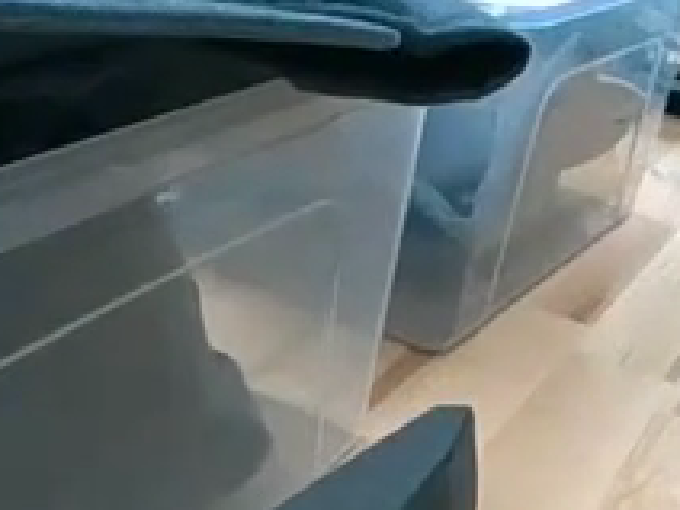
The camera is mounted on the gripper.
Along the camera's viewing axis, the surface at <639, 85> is 51.0 cm out.
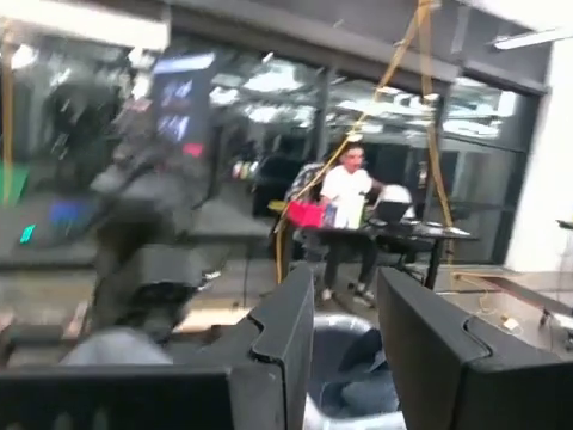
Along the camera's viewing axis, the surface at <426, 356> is 7.0 cm out.
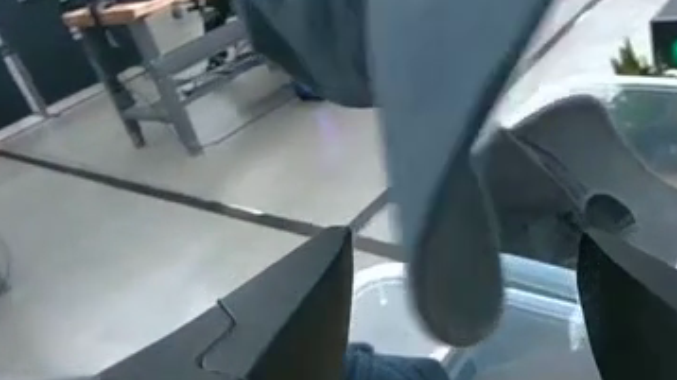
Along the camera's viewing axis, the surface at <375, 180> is 268.8 cm out.
